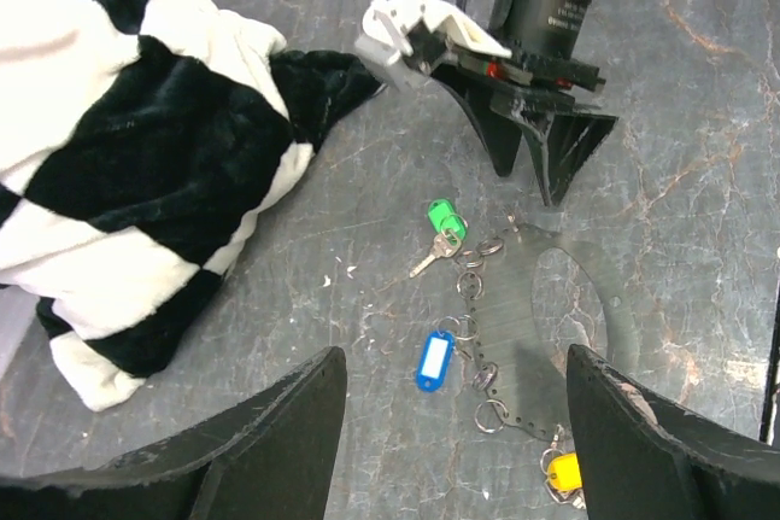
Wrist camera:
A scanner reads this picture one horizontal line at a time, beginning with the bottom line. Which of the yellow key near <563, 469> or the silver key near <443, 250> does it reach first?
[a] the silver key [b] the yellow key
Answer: [b] the yellow key
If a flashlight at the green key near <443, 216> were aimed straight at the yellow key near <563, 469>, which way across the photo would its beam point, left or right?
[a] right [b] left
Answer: [a] right
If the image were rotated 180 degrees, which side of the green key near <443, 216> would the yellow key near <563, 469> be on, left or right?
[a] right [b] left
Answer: [b] left
